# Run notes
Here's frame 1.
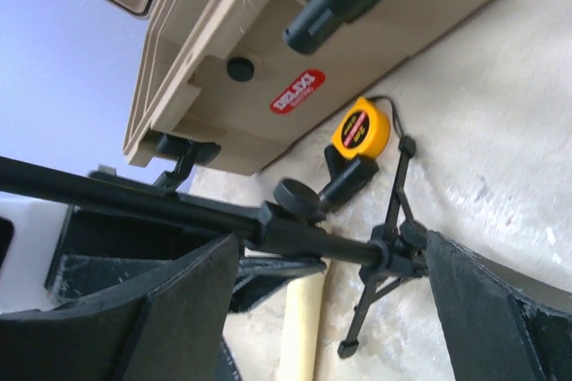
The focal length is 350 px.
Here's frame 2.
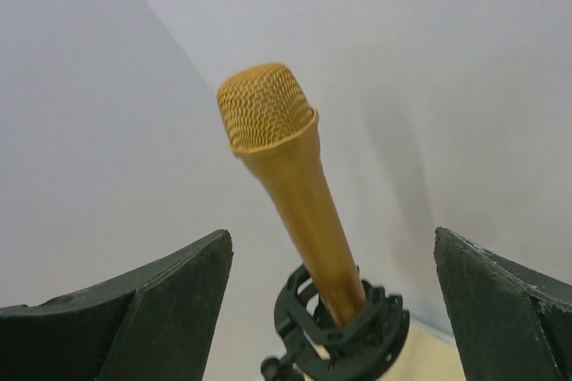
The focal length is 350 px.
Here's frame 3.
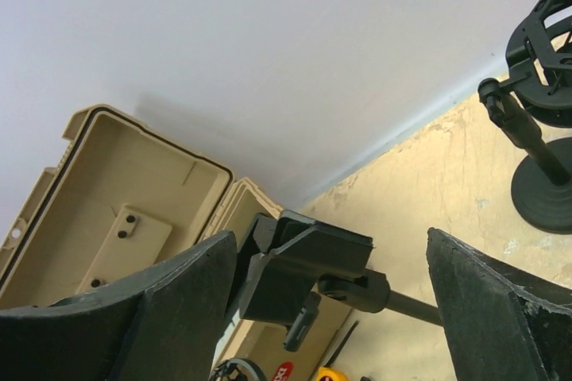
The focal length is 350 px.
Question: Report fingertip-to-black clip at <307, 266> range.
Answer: Around 1.6 cm.

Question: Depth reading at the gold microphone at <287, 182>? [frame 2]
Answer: Around 18.3 cm.

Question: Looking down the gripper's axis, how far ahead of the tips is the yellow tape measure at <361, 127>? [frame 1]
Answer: Around 19.2 cm.

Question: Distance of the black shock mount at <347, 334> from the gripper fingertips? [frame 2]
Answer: Around 9.8 cm.

